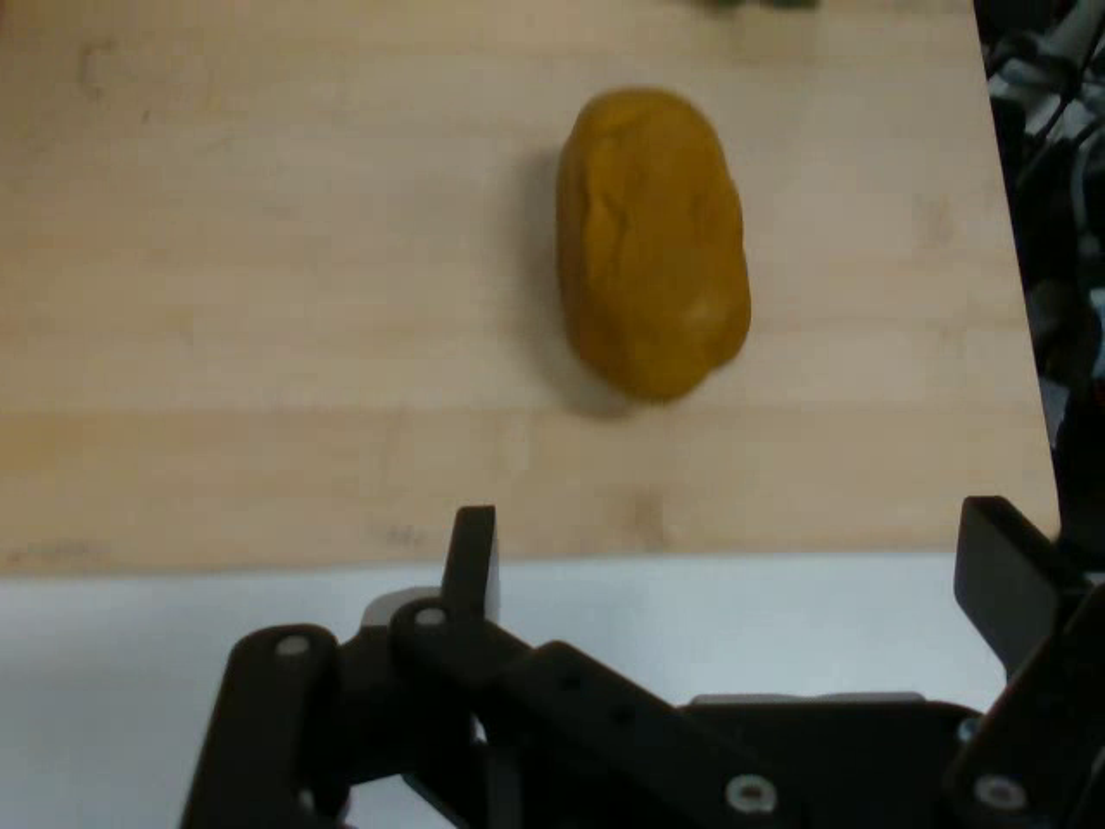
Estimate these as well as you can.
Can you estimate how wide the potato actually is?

about 5.2 centimeters

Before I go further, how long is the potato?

about 8.8 centimeters

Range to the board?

about 31.4 centimeters

